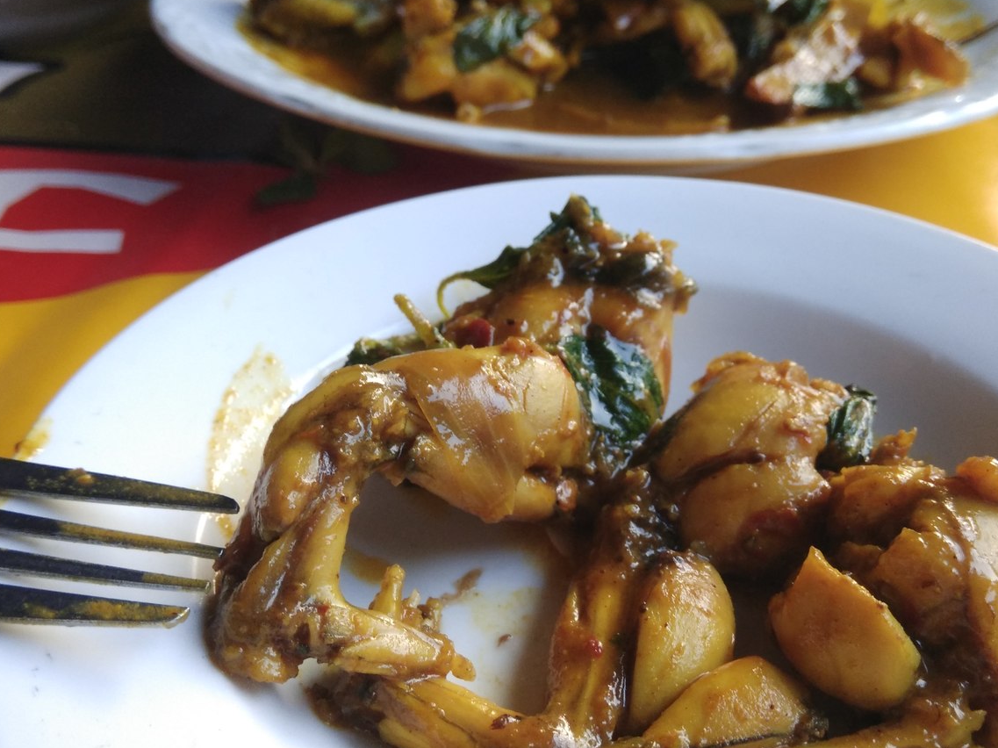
Could you estimate how far the basil leaf at 615,384 is from the camera? -> Relative to the camera, the basil leaf at 615,384 sits at a depth of 21.7 centimetres.
Jaw opening for the basil leaf at 615,384? -> The span of the basil leaf at 615,384 from edge to edge is 1.4 centimetres.
